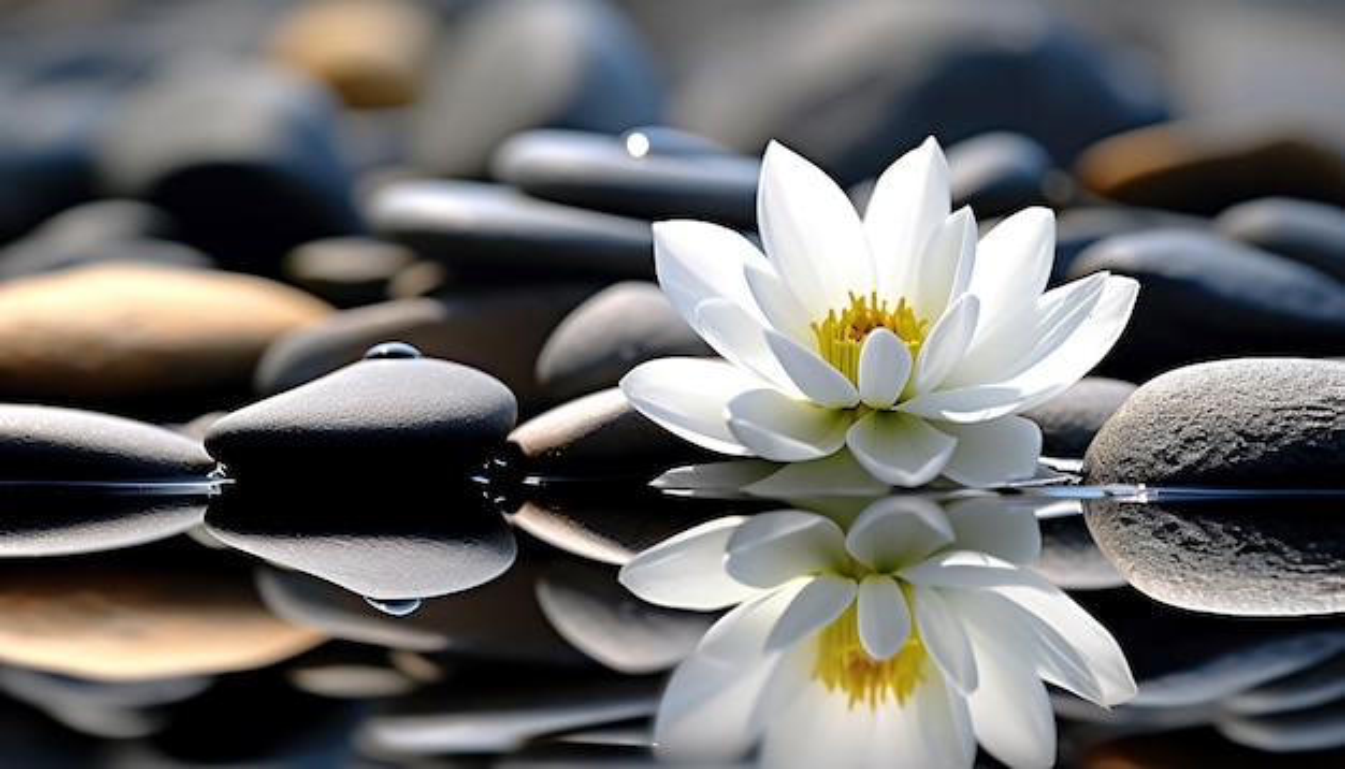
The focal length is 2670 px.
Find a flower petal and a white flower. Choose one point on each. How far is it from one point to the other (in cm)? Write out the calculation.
Flower petal: pixel (811, 233), depth ~ 63.7 cm
White flower: pixel (875, 329), depth ~ 60.5 cm
Difference in the image plane ~ 2.7 cm
Depth difference = 63.7 - 60.5 = 3.2 cm
Total distance = sqrt(difference in the image plane**2 + depth difference**2) = sqrt(2.7**2 + 3.2**2) = 4.2 cm
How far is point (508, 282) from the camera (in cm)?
90.6
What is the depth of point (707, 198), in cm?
86.9
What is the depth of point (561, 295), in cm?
88.0
